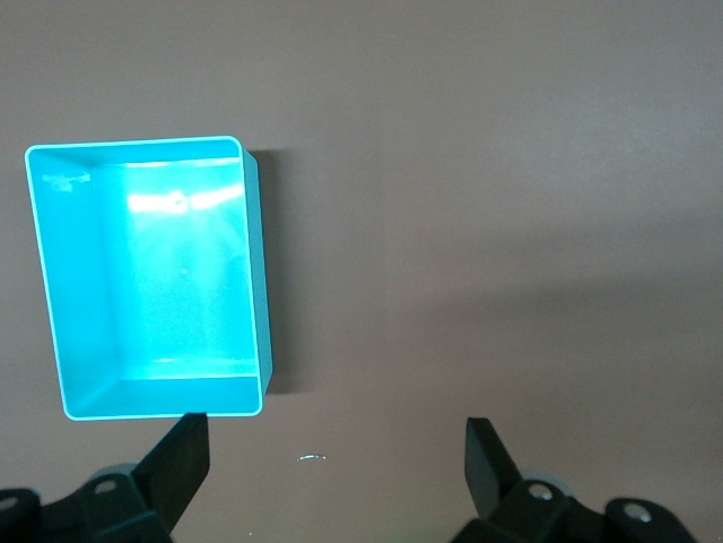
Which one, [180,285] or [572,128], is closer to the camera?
[572,128]

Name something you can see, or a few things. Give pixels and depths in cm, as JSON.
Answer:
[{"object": "bin", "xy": [259, 283], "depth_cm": 54.4}]

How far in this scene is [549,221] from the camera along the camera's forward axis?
578 mm

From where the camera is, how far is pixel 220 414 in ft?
1.694

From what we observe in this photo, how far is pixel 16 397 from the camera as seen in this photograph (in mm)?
624

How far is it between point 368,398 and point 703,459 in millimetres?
492

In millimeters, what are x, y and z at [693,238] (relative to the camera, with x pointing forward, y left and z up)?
(579, -438, 51)

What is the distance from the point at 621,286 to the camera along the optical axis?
590mm

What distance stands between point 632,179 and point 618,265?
11.4 centimetres

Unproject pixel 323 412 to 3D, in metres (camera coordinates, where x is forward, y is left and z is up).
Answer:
(0.623, 0.059, -0.193)

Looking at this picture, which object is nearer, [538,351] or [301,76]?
[301,76]

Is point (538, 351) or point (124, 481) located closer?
point (124, 481)

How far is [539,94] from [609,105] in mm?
92

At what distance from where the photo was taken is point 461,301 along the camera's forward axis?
59.6cm

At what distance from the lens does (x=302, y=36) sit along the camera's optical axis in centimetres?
54.6

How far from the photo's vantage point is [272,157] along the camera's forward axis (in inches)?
22.42

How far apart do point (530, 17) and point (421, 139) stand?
19.8 centimetres

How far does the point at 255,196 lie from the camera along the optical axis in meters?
0.548
